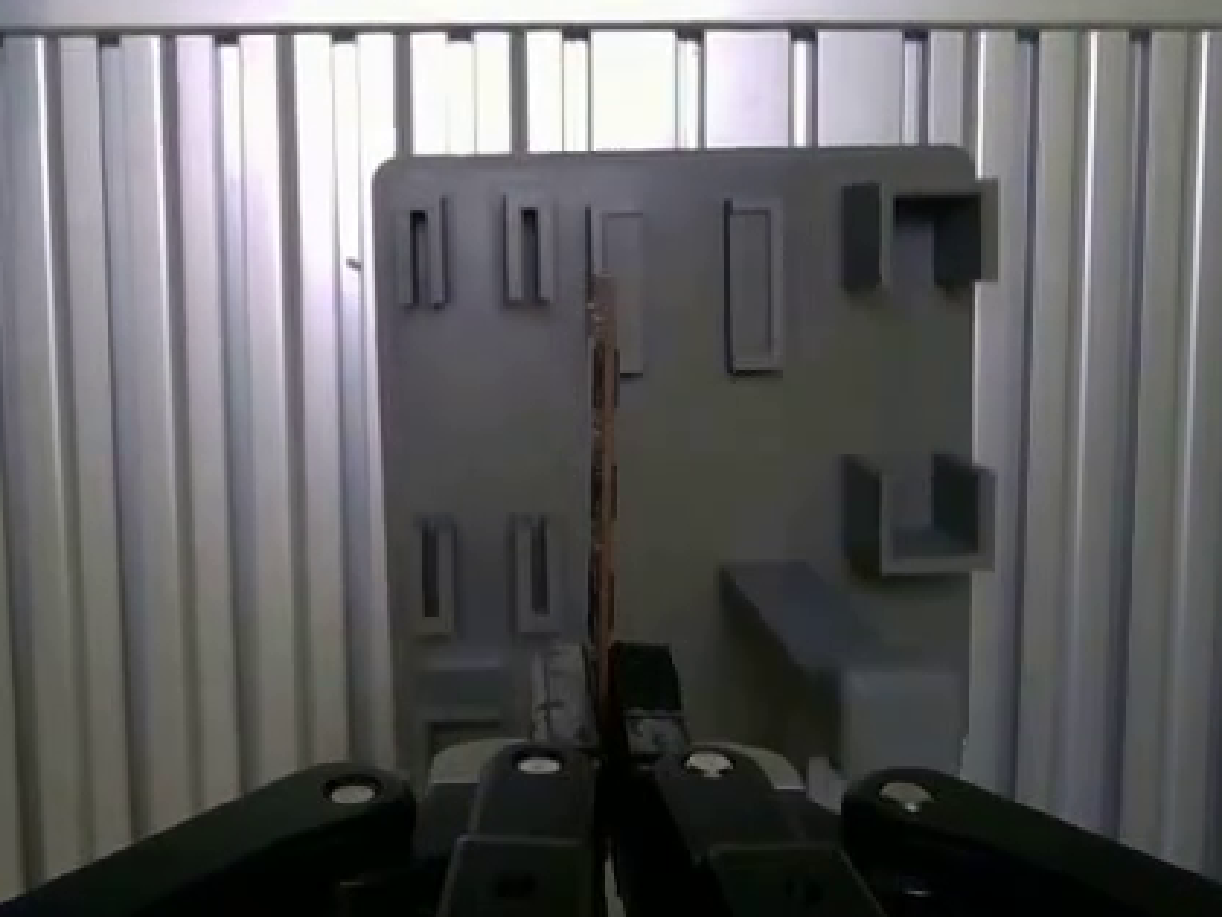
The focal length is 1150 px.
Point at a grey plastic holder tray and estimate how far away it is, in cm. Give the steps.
Location: (804, 493)
Endpoints: (385, 461), (967, 461)
Span in the image = 967 - 385 = 582 px
Physical span ≈ 20.0 cm
Depth = focal length * physical span / span in the image = 1150 * 20.0 / 582 = 39.5 cm
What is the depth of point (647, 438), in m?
0.398
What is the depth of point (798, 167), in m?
0.391
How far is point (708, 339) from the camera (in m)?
0.395
